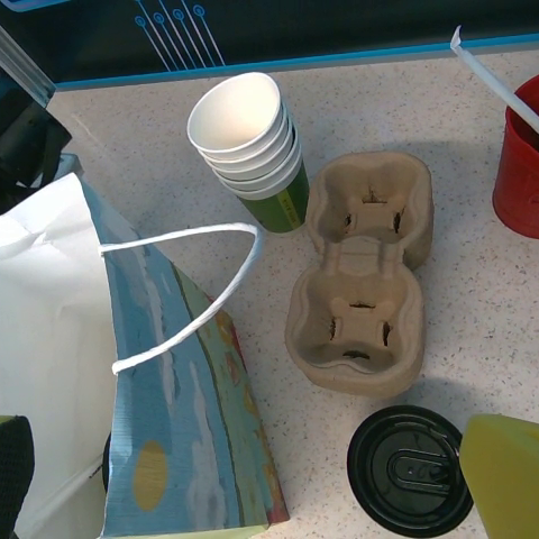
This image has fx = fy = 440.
From the end effector fingertips to the brown pulp cup carrier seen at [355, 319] it is 31.2 cm.
